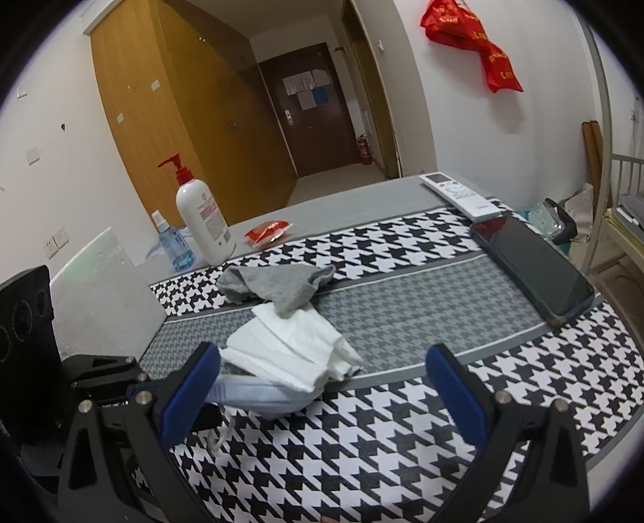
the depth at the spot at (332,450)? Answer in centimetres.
About 13.2 centimetres.
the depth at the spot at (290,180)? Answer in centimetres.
About 324.2 centimetres.
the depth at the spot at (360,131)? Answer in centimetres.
About 326.2 centimetres.
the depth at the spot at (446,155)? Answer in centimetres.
About 106.0 centimetres.
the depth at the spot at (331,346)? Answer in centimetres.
About 17.7 centimetres.
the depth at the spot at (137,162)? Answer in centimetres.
About 116.8 centimetres.
